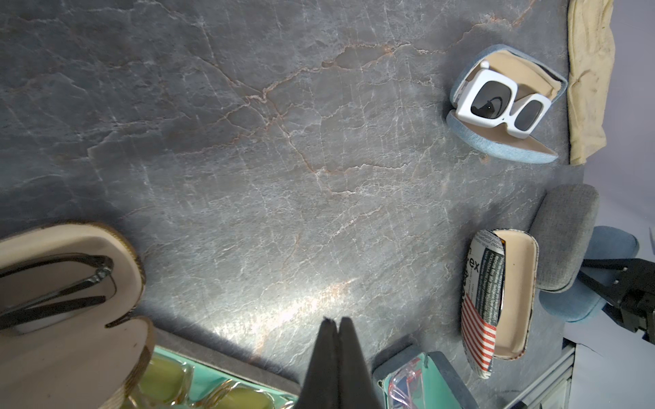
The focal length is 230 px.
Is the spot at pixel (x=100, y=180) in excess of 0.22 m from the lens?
No.

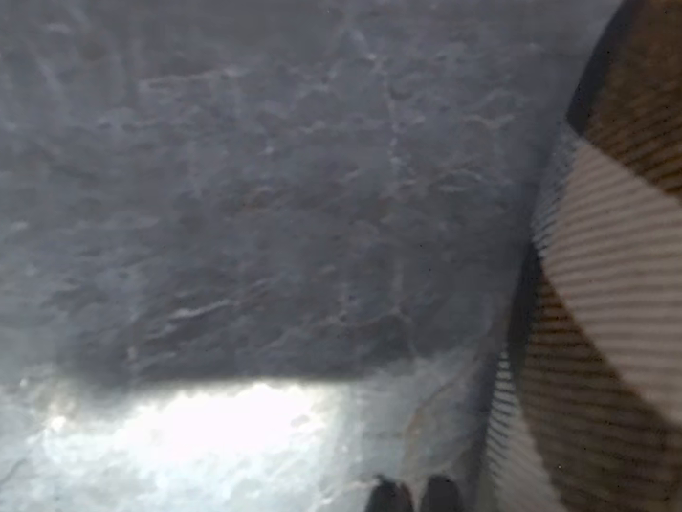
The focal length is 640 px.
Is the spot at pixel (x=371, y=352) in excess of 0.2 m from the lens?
No.

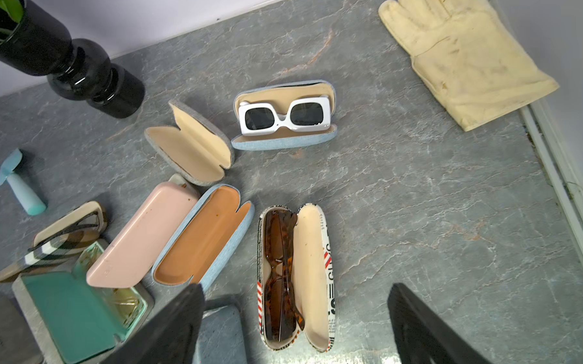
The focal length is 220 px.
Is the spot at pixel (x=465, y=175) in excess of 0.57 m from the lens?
No.

